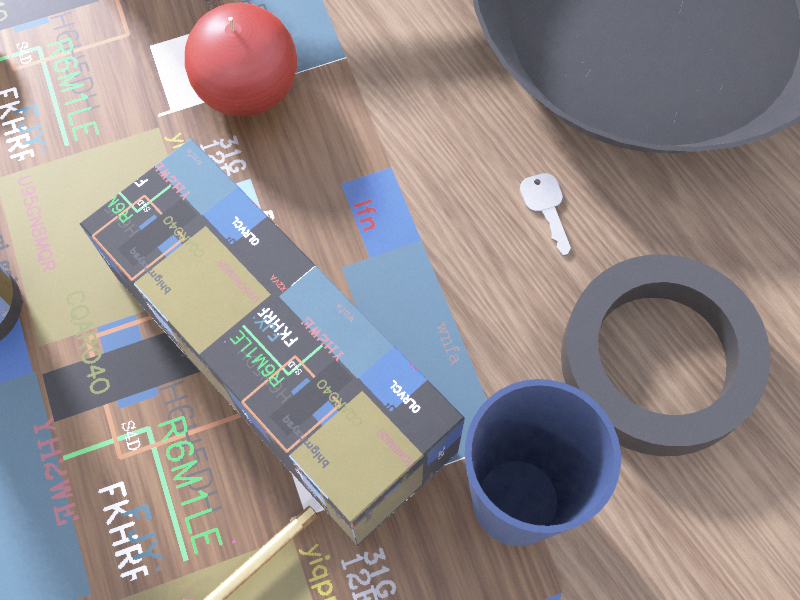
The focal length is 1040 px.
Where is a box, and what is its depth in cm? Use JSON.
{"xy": [277, 339], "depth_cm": 51.1}
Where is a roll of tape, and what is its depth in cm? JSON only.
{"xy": [704, 300], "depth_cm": 58.0}
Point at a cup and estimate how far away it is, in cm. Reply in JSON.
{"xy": [540, 461], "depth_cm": 55.1}
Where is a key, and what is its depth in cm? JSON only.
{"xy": [546, 205], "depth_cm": 61.9}
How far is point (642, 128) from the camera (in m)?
0.636
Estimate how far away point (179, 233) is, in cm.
53.2
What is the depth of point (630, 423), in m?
0.549
